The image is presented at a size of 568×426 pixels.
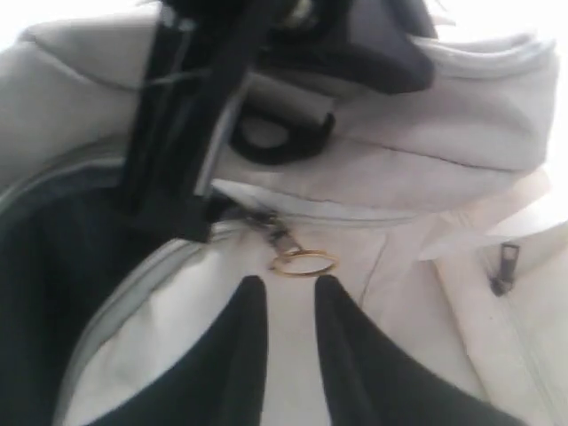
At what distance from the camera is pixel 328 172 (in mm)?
156

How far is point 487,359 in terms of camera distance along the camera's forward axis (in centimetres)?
28.4

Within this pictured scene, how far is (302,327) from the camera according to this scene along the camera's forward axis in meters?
0.252

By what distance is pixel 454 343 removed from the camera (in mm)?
291

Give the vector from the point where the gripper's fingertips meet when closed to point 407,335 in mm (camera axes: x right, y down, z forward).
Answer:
(80, 59, 168)

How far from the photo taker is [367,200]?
158 millimetres

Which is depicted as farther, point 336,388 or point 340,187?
point 340,187

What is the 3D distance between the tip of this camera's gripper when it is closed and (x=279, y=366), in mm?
140

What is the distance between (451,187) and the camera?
160 millimetres

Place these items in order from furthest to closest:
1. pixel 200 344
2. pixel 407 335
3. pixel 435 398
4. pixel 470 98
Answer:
pixel 407 335
pixel 470 98
pixel 200 344
pixel 435 398

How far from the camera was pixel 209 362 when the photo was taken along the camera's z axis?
0.255 feet

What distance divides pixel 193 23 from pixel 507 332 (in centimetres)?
28.4

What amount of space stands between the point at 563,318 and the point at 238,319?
0.274m

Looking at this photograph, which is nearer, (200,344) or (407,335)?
(200,344)

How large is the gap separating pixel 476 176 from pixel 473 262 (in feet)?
0.509

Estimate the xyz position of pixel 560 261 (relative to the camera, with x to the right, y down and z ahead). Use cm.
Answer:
(18.4, 4.4, 29.2)

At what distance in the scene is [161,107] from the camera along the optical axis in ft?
0.296

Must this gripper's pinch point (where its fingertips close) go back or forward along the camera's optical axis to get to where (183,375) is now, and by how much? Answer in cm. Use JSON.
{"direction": "back", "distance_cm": 4.6}

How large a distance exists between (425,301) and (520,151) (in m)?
0.167

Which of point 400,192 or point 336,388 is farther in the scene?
point 400,192

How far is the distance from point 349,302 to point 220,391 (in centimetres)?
3.9

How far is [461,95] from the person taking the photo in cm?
14.5

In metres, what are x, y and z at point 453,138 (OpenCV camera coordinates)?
(0.059, -0.020, 0.151)

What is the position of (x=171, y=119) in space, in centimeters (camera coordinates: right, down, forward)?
(-2.3, -1.6, 9.0)

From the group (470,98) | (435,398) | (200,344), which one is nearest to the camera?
(435,398)

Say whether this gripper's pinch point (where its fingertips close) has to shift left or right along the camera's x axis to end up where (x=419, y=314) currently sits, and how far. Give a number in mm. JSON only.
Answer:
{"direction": "right", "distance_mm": 90}

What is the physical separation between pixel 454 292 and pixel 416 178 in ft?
0.569
